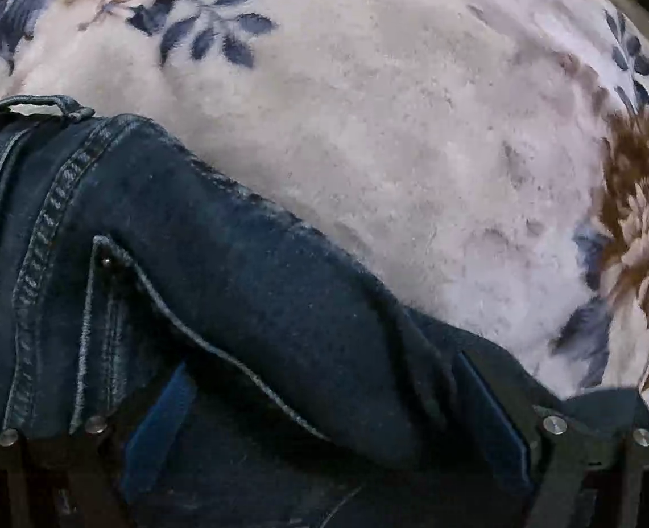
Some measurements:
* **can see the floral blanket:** yep
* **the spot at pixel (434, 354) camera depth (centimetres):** 10.5
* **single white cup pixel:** not in the image
